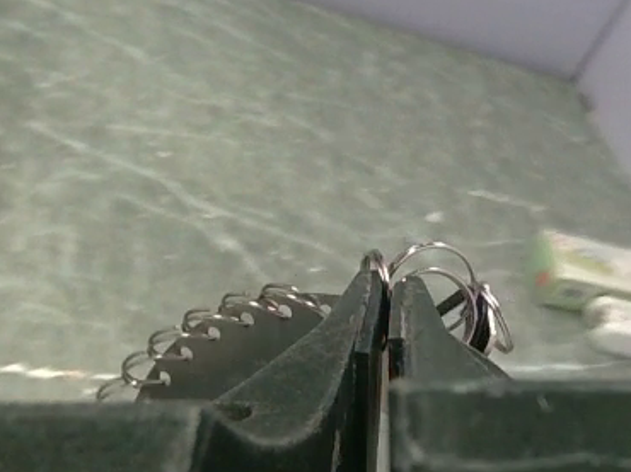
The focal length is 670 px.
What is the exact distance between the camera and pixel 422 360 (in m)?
0.09

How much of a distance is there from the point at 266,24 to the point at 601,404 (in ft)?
2.33

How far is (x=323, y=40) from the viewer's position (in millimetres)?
716

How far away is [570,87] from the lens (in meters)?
0.85

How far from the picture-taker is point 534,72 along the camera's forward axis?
0.84 m

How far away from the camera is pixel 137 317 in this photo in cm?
41.4

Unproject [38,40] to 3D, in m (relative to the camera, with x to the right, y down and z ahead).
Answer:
(-0.220, -0.158, 0.567)

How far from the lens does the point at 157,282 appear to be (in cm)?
43.6

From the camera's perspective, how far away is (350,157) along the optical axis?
0.59 m

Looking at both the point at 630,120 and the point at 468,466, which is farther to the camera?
the point at 630,120

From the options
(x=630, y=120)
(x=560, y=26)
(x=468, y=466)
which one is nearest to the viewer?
(x=468, y=466)

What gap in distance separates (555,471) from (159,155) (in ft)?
1.66

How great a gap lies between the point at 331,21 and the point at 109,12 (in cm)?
24.2

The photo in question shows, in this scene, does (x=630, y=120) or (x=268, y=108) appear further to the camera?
(x=630, y=120)

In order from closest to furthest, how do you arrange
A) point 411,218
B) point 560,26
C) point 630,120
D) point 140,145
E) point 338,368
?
1. point 338,368
2. point 140,145
3. point 411,218
4. point 630,120
5. point 560,26

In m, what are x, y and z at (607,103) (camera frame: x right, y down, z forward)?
(0.375, -0.171, 0.812)

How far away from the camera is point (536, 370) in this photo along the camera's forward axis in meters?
0.48

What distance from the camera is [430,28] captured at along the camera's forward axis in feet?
2.69

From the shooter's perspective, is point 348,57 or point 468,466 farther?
point 348,57

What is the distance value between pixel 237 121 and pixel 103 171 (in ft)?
0.42

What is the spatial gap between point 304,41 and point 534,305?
0.37 meters

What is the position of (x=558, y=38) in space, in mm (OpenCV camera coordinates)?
(320, -262, 842)

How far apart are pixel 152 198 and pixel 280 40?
11.05 inches
